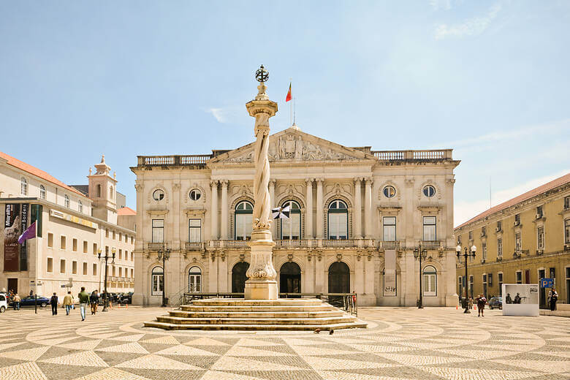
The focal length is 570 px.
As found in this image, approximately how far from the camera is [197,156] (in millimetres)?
53656

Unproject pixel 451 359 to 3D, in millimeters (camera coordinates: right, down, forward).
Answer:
(4128, 4200, 14039)

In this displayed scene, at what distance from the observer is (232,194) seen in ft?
172

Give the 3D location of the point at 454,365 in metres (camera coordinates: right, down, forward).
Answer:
(3.96, 4.07, 13.16)

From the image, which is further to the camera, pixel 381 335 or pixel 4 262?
pixel 4 262

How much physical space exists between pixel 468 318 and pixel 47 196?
52.0 m

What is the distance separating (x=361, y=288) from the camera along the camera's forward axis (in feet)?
162

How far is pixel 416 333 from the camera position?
68.0 feet

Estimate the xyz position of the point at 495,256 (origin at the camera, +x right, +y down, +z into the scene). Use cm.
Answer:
(2359, 751, 6350)

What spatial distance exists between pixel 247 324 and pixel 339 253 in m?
30.1

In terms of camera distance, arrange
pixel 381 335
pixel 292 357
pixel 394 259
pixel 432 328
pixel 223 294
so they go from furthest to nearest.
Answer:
pixel 394 259, pixel 223 294, pixel 432 328, pixel 381 335, pixel 292 357

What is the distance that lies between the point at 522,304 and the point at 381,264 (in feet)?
60.1

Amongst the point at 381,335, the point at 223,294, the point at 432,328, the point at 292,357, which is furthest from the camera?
the point at 223,294

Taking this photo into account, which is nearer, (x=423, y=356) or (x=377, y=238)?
(x=423, y=356)

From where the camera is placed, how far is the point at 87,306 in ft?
160

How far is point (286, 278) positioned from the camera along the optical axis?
2002 inches

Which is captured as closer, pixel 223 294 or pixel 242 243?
pixel 223 294

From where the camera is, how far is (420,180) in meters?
51.0

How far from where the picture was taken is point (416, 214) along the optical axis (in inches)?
1997

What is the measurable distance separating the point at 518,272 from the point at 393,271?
15802 mm

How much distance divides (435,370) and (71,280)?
55.0 metres

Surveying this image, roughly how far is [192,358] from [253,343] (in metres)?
2.94

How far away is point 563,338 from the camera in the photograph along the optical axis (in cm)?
1948
